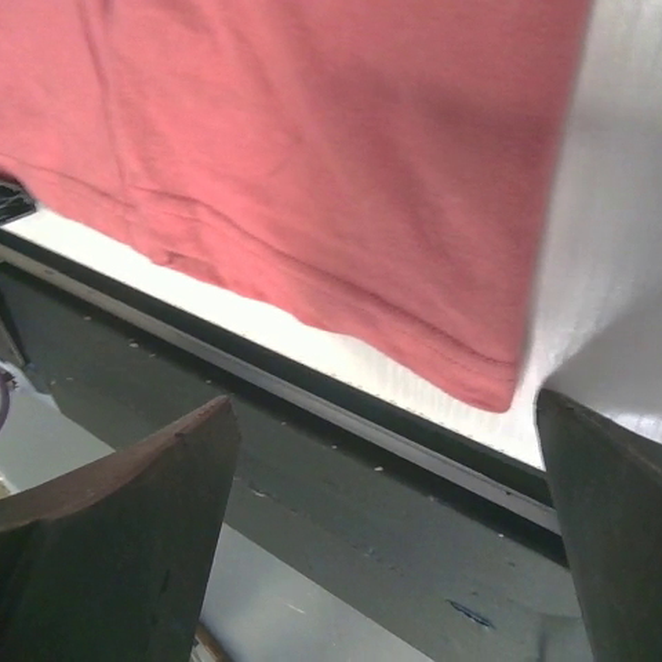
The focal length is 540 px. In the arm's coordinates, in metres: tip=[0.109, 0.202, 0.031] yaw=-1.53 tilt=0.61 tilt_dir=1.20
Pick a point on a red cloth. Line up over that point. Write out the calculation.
Red cloth: at (334, 159)
Spot straight below the gripper: (437, 346)
Offset right in the image ≈ -0.034 m
Offset up in the image ≈ 0.053 m
Image right, in the arm's axes = (cos(yaw), sin(yaw)) = (cos(-1.53), sin(-1.53)) = (0.041, -0.999)
Image up, in the arm's axes = (-sin(yaw), cos(yaw)) = (0.999, 0.041)
Move = offset right × image right + offset up × image up = -0.034 × (0.041, -0.999) + 0.053 × (0.999, 0.041) = (0.052, 0.036) m
New position = tip + move = (0.109, 0.202) + (0.052, 0.036) = (0.161, 0.238) m
Distance to move = √(0.052² + 0.036²) = 0.063 m
Lined up already (within 0.02 m)? 0.063 ≥ 0.02, so no
